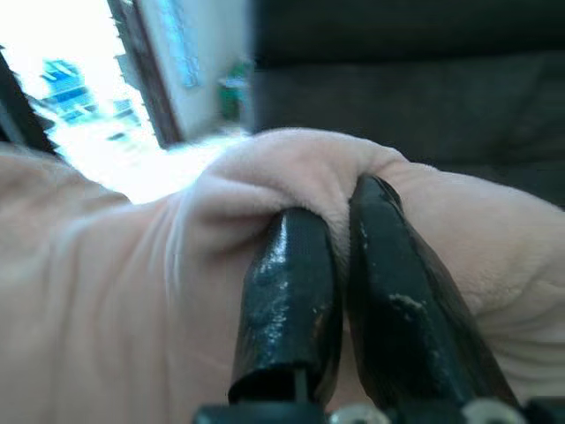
farther from camera (the spot at pixel 254,190 vs the spot at pixel 426,168) = The spot at pixel 426,168.
measured depth of the spot at pixel 274,174 = 79 mm.
farther one between the spot at pixel 79,264 and the spot at pixel 188,300 = The spot at pixel 79,264.
